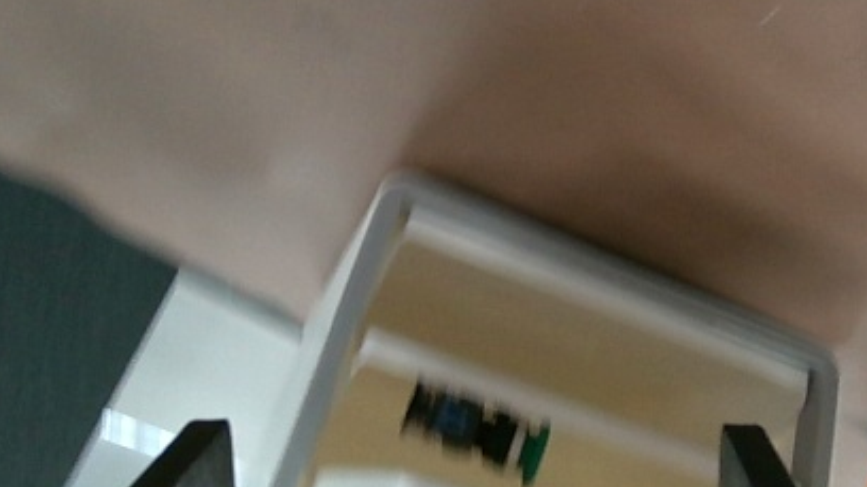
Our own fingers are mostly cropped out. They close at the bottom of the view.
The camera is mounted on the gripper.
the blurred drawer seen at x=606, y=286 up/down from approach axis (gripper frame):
Down by 0.03 m.
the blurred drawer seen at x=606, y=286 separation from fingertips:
0.29 m.
